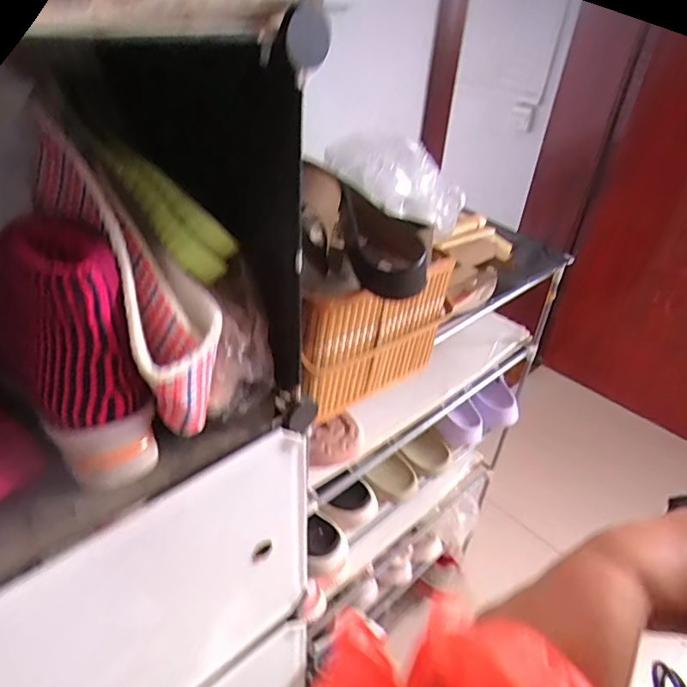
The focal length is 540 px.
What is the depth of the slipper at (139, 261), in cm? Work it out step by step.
Opposite edges: (37, 109), (208, 401)
True size across the view ≈ 26.0 cm
Apparent size = √((208 - 37)² + (401 - 109)²) = 338 px
Depth = focal length · true size / apparent size = 540 · 26.0 / 338 = 41.5 cm
